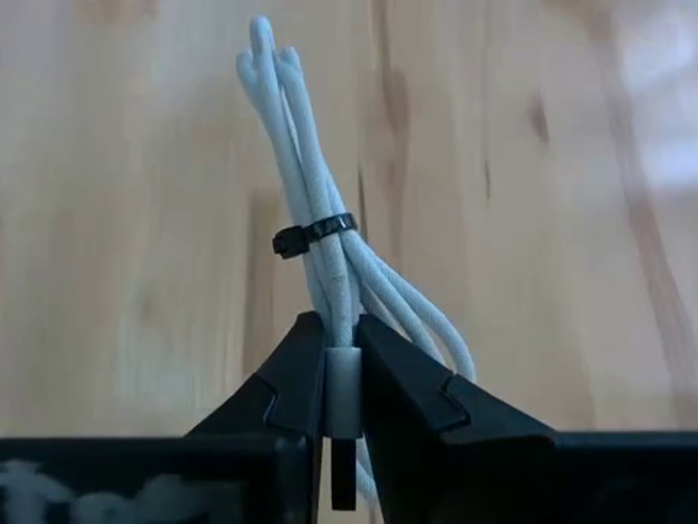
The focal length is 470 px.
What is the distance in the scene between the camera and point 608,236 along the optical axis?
21.0 centimetres

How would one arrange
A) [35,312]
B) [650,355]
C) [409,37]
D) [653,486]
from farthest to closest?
[409,37], [650,355], [35,312], [653,486]

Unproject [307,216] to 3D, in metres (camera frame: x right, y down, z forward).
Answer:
(-0.009, -0.010, 0.103)

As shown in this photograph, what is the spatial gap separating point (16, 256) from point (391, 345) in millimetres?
143

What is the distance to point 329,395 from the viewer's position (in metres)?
0.089

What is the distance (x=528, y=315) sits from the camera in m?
0.191

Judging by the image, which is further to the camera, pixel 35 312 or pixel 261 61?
pixel 35 312

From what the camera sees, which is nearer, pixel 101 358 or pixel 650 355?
pixel 101 358

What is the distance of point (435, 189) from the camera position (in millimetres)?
200

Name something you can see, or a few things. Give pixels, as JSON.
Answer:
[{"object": "black tie", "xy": [313, 232]}]

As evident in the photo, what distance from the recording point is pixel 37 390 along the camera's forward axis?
0.146m

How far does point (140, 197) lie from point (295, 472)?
6.12 inches

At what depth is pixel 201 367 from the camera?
0.524 feet

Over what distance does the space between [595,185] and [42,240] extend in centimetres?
22.6

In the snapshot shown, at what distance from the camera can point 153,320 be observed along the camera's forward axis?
16.1cm

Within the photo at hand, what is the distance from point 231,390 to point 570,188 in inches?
6.48

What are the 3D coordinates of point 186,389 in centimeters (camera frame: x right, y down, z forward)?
(-5.5, 4.3, 15.6)

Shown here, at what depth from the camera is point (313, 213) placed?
103mm
